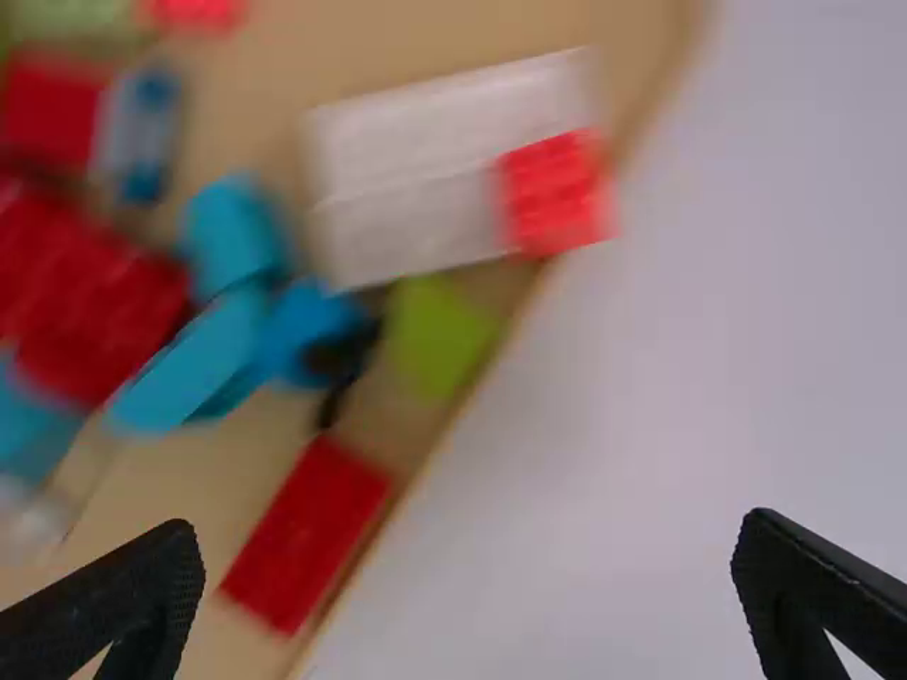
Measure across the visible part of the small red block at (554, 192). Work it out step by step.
Real size ≈ 3.6 cm
Edge pixels: (547, 138), (563, 251)
Apparent size = sqrt((563 - 547)^2 + (251 - 138)^2) = 114 px
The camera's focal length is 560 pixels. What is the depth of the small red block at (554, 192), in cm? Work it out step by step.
Distance from the camera = focal length * real size / apparent size = 560 * 3.6 / 114 = 17.7 cm
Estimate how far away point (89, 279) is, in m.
0.18
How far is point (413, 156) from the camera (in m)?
0.19
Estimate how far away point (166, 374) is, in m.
0.18
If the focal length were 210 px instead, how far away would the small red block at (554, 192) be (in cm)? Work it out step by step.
Distance from the camera = focal length * real size / apparent size = 210 * 3.6 / 114 = 6.6 cm
